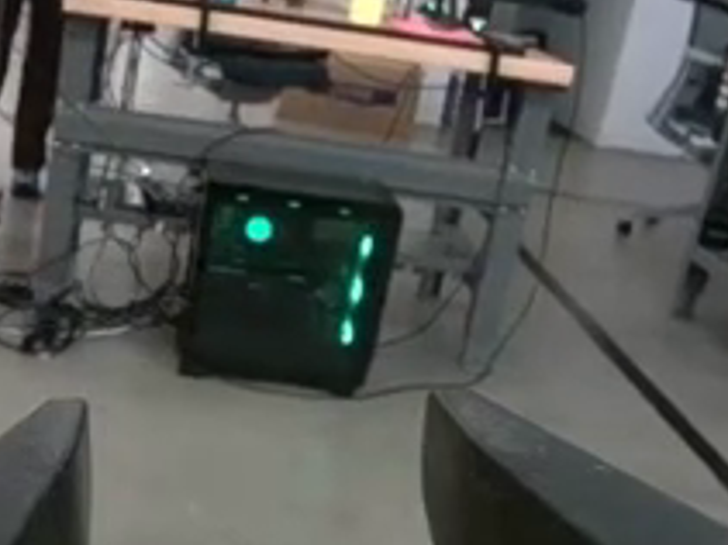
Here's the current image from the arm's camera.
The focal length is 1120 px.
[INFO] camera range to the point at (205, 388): 2.59m
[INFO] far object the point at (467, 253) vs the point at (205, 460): The point at (467, 253)
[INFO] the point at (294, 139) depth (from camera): 2.60m
